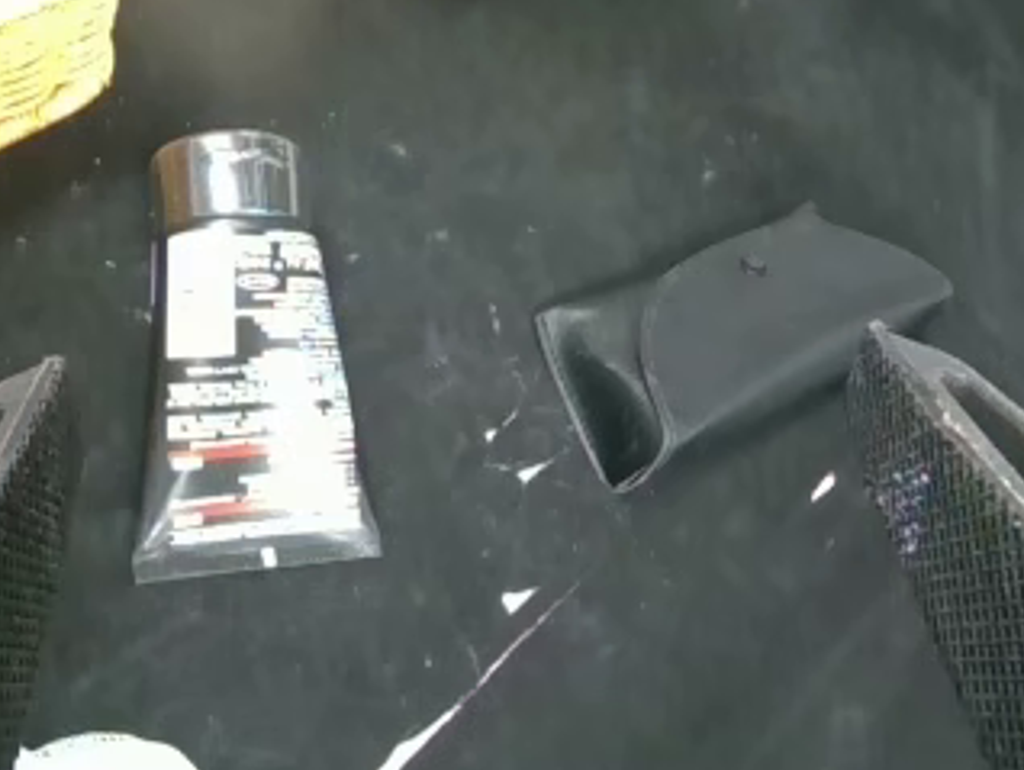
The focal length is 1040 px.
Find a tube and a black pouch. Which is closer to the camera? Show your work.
Tube: pixel (252, 488), depth ≈ 30.7 cm
Black pouch: pixel (697, 349), depth ≈ 37.5 cm
Depths: 30.7 < 37.5
Answer: tube
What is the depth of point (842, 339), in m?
0.390
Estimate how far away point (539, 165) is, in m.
0.408
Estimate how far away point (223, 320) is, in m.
0.299
